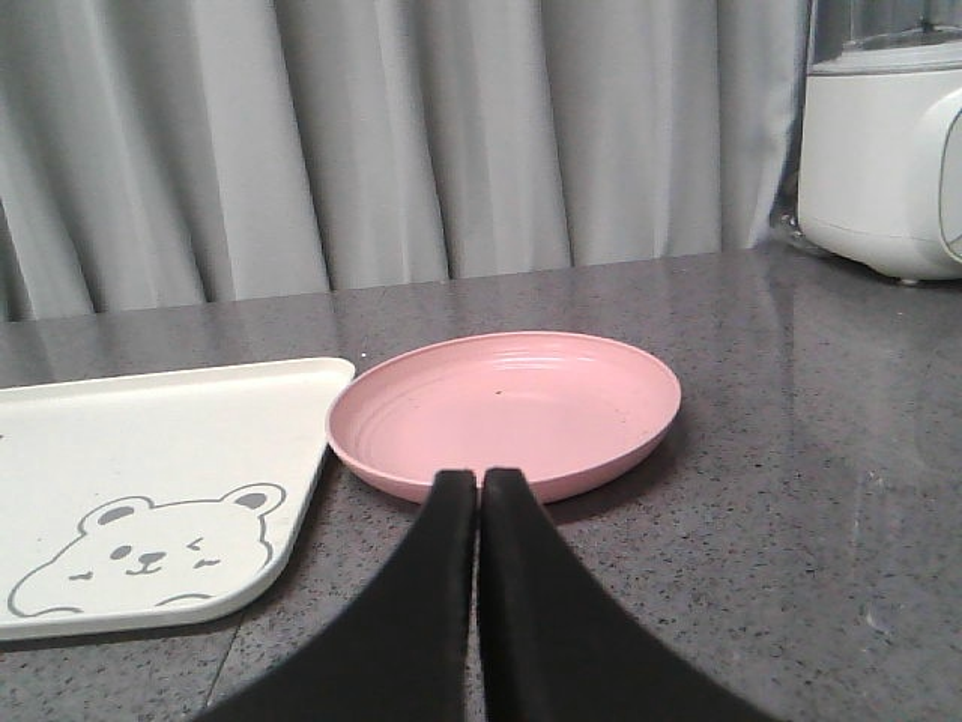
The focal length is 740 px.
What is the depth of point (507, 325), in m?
0.630
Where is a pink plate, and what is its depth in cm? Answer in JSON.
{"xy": [504, 408], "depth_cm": 46.2}
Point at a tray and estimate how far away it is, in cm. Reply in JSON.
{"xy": [152, 468], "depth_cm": 43.7}
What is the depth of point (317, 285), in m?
0.791
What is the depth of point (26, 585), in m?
0.340
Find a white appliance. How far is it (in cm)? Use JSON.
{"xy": [886, 136], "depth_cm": 57.4}
